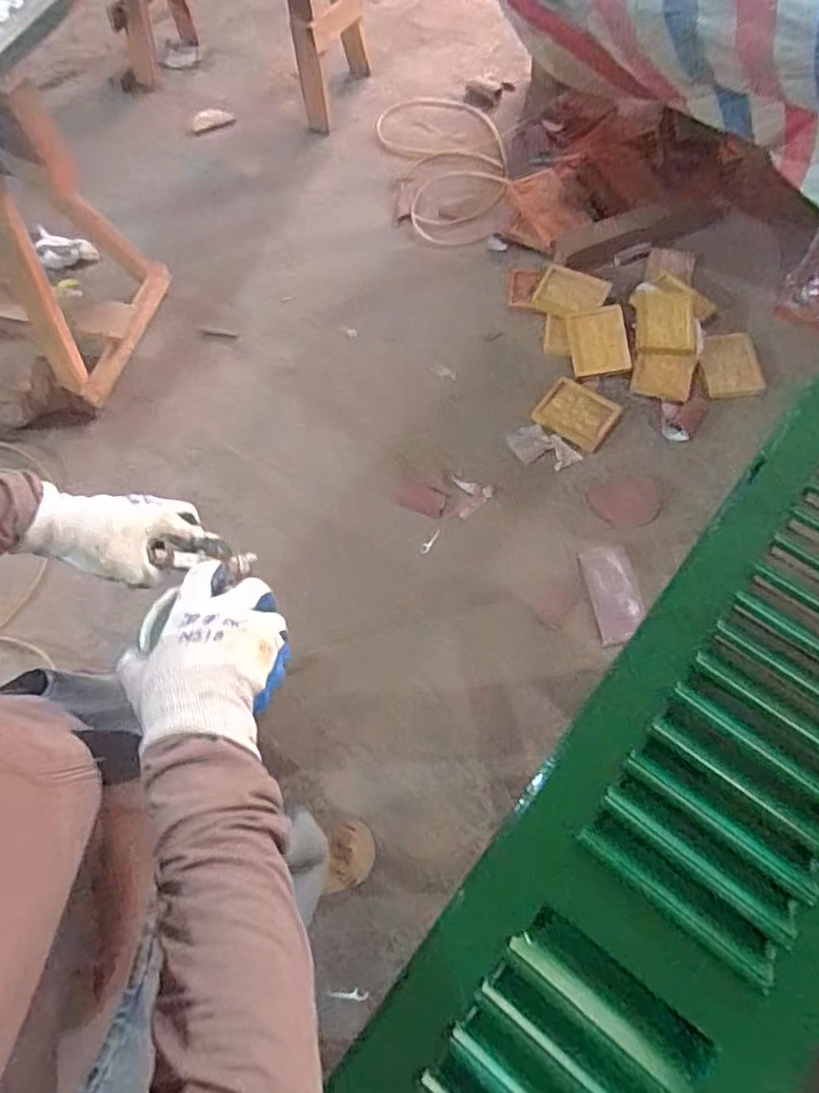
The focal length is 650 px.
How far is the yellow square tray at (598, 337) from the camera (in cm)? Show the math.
Opposite edges: (597, 308), (609, 376)
Actual size: about 17.0 cm
Size in the image = sqrt((609 - 597)^2 + (376 - 308)^2) = 69 px
Distance from the camera = focal length * actual size / size in the image = 650 * 17.0 / 69 = 160.1 cm
